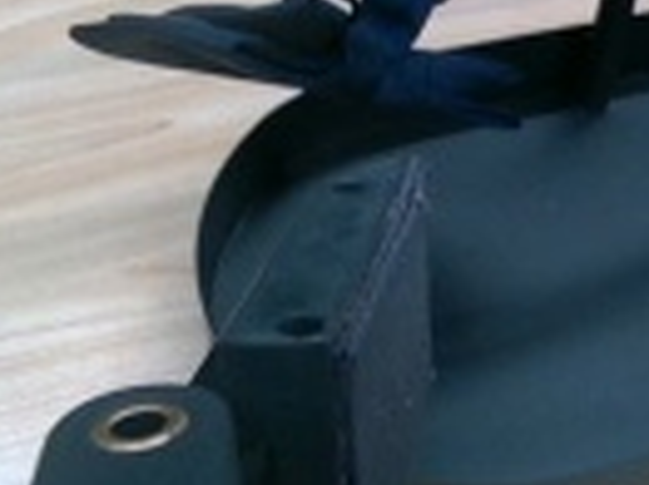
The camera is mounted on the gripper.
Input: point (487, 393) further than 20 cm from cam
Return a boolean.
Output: True
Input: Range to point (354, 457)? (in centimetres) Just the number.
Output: 7.7
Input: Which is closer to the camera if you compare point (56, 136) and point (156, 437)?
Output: point (156, 437)
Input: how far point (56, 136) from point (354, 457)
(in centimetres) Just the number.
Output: 30.9
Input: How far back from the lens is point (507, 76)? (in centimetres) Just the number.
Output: 29.6
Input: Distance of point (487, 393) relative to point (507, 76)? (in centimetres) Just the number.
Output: 8.9
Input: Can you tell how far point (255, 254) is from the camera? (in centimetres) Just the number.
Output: 33.5
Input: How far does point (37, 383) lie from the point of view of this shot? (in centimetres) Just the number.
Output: 31.1
